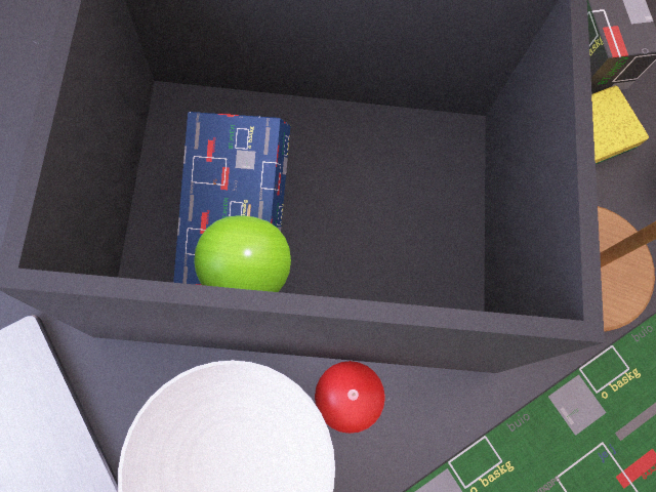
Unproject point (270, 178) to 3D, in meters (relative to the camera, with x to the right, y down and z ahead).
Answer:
(-0.053, -0.061, 0.562)

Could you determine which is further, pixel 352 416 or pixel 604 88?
pixel 604 88

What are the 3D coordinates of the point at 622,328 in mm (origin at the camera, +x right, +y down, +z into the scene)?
(306, 86, 643)

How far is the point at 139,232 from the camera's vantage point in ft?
2.084

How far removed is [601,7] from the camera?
0.665 meters

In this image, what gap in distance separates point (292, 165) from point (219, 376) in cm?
23.9

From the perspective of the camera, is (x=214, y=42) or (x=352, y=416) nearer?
(x=352, y=416)

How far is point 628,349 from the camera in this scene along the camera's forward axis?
1.332 meters

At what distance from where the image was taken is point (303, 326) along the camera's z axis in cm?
44.4

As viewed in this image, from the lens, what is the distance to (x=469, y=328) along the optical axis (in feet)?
1.337

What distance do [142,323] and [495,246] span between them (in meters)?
0.345

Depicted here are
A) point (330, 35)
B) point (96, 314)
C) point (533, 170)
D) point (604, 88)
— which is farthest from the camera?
point (604, 88)

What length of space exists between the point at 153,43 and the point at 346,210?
0.258 m

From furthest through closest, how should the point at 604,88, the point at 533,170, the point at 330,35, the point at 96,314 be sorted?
the point at 604,88
the point at 330,35
the point at 533,170
the point at 96,314

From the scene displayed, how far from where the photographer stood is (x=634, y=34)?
0.658 meters

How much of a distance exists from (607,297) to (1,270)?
553 millimetres

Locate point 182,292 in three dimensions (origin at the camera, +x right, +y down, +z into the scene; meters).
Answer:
(-0.094, 0.030, 0.401)

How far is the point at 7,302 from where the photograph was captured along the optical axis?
23.96 inches

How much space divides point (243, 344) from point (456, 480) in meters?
0.831

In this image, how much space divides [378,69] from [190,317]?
33.2 cm

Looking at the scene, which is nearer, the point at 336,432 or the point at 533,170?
the point at 533,170

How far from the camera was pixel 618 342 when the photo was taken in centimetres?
133.4

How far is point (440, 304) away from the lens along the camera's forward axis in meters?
0.634
